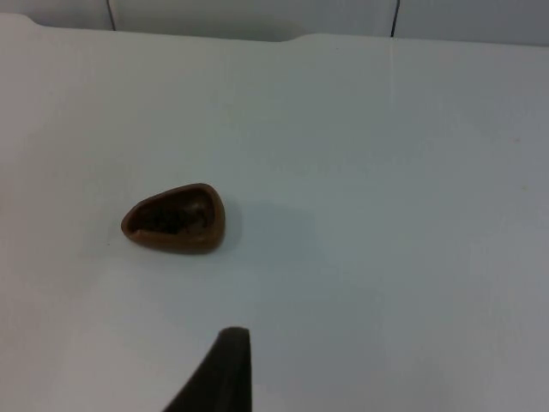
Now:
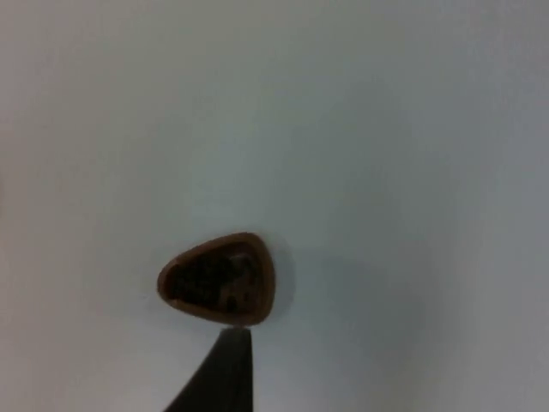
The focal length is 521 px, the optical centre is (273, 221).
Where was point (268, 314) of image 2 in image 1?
[220, 245]
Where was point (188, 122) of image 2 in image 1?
[151, 128]
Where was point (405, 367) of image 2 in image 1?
[341, 276]
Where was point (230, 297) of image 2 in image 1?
[186, 235]
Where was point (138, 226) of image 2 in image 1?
[106, 193]
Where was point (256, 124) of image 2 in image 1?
[208, 127]
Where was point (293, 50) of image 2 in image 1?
[237, 86]
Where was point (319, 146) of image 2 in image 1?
[260, 139]
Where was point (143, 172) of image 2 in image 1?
[112, 159]
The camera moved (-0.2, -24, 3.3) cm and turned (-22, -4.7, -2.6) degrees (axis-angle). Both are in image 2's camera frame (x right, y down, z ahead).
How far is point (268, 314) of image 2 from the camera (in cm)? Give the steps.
Match in image 1: (220, 245)
Lens distortion: small
Without the rotation = (220, 245) rotated by (22, 4.7, 2.6) degrees = (265, 37)
Disparity in y = 37 - 314 = -277 px
Pixels from centre = 37 - 221 = -184 px
Depth = (focal length * move down - pixels from centre * move ahead) / disparity = (521 * (-24) - (-184) * 3.3) / (-277) = (-12504 - (-607.2)) / (-277) = -11896.8 / (-277) = 42.9 cm
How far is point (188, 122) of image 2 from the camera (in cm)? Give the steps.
Match in image 1: (151, 128)
Lens distortion: small
Without the rotation = (151, 128) rotated by (22, 4.7, 2.6) degrees = (190, -108)
Disparity in y = -108 - 122 = -230 px
Pixels from centre = -108 - 221 = -329 px
Depth = (focal length * move down - pixels from centre * move ahead) / disparity = (521 * (-24) - (-329) * 3.3) / (-230) = (-12504 - (-1085.7)) / (-230) = -11418.3 / (-230) = 49.6 cm
